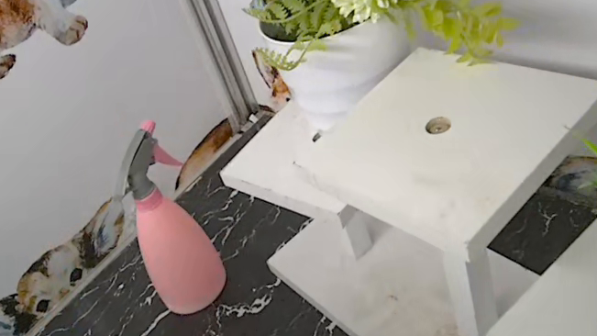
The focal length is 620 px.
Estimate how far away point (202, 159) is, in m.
1.001
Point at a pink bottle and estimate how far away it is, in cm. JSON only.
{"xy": [182, 262], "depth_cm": 68.2}
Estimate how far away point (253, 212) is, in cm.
81.4
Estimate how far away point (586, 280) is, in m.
0.383
